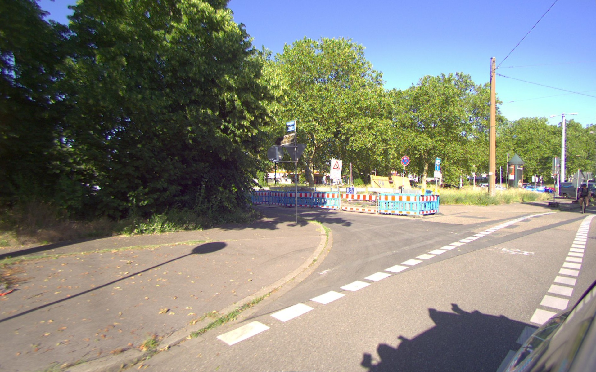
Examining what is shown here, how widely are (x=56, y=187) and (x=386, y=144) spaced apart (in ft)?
98.9

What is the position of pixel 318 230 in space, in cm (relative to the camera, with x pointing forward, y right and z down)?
(976, 77, 147)

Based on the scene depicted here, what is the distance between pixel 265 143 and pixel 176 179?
4778 mm

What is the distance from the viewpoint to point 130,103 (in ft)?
28.7

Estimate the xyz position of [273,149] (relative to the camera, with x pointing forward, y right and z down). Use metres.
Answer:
(11.07, -0.75, -1.13)

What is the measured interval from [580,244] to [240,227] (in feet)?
29.5

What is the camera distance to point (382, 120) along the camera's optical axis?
92.8ft

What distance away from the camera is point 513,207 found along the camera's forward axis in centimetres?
1974

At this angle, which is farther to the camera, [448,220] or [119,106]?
[448,220]

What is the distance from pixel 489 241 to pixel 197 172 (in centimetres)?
899

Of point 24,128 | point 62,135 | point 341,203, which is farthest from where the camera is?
point 341,203

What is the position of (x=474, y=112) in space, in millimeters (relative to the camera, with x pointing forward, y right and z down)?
(42173, 24706, -9190)

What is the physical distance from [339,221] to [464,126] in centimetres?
3641

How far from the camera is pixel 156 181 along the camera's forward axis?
915cm

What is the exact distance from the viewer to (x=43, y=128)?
31.2ft

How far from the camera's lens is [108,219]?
9.68 meters

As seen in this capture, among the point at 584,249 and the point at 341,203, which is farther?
the point at 341,203

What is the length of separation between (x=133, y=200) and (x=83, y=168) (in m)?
2.63

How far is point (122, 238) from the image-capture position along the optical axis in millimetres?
6855

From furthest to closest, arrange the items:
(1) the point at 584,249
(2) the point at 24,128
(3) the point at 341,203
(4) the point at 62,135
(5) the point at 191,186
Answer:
1. (3) the point at 341,203
2. (5) the point at 191,186
3. (4) the point at 62,135
4. (2) the point at 24,128
5. (1) the point at 584,249

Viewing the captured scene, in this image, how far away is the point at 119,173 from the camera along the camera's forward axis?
9.08 m

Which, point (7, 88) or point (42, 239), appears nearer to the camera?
point (42, 239)

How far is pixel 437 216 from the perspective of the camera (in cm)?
1414
